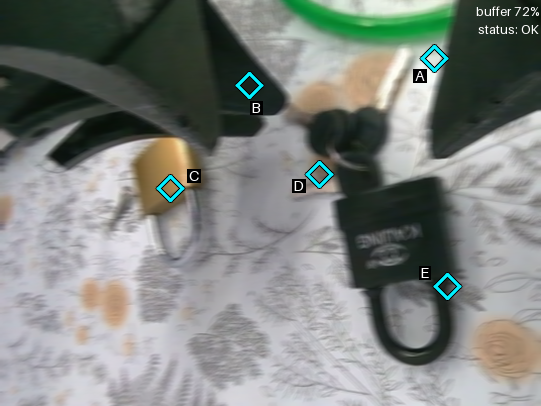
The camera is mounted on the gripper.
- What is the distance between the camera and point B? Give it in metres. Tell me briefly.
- 0.216 m.
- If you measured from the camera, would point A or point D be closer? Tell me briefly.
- Point A is closer to the camera.
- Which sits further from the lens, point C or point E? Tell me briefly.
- The more distant is point C.
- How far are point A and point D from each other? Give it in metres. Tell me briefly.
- About 0.095 m, straight-line.
